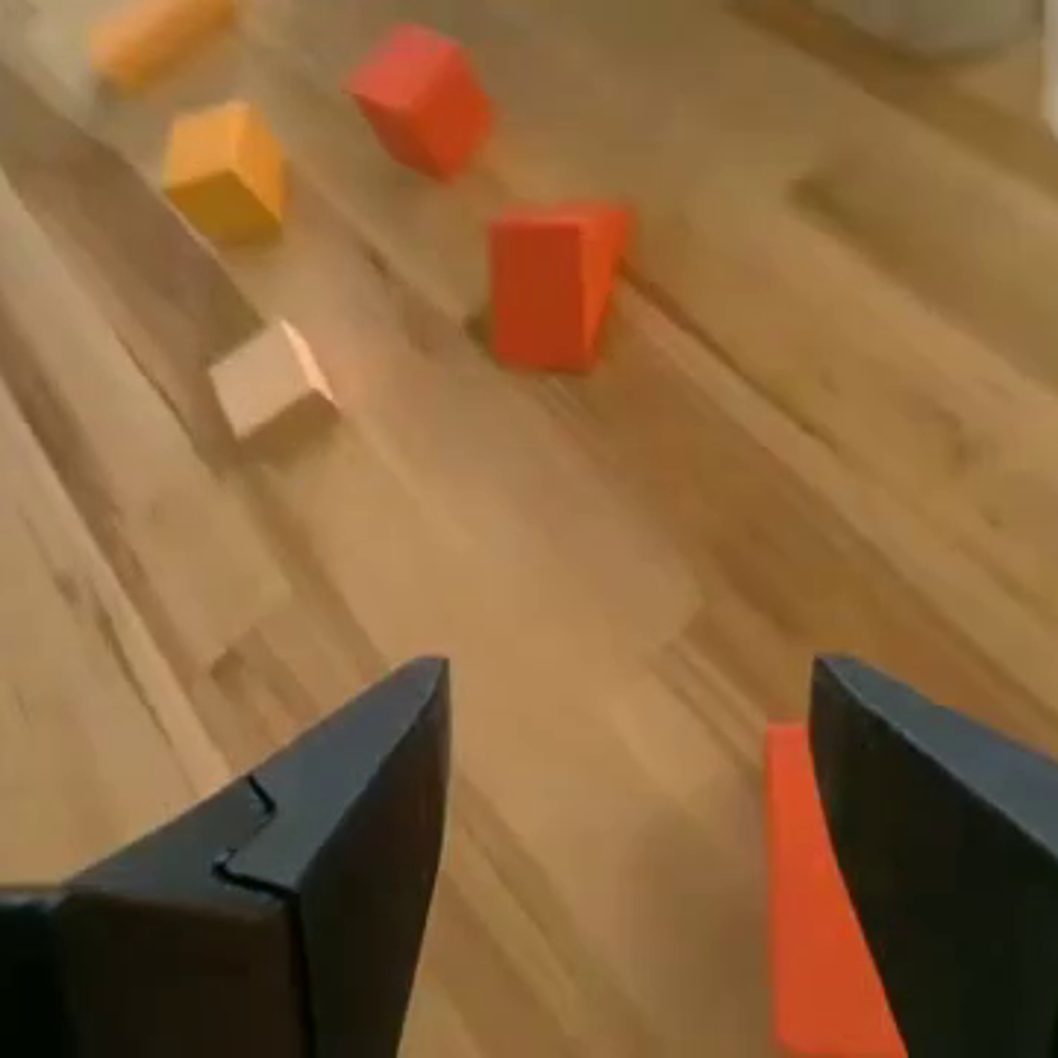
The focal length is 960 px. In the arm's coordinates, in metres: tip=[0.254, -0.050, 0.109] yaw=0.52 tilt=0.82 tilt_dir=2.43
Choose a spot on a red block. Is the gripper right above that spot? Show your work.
Red block: at (821, 912)
Going straight down, the gripper lands at: (776, 811)
Error right in the image ≈ 0.008 m
Error up in the image ≈ -0.021 m
Image right, in the arm's axes = (cos(yaw), sin(yaw)) = (cos(0.52), sin(0.52)) = (0.868, 0.497)
Image up, in the arm's axes = (-sin(yaw), cos(yaw)) = (-0.497, 0.868)
Move = error right * image right + error up * image up = 0.008 * (0.868, 0.497) + (-0.021) * (-0.497, 0.868) = (0.017, -0.014) m
Target = tip + move = (0.254, -0.050) + (0.017, -0.014) = (0.271, -0.064) m
Length of the move = sqrt(0.017^2 + (-0.014)^2) = 0.022 m
Lined up (within 0.02 m)? 0.022 >= 0.02, so no
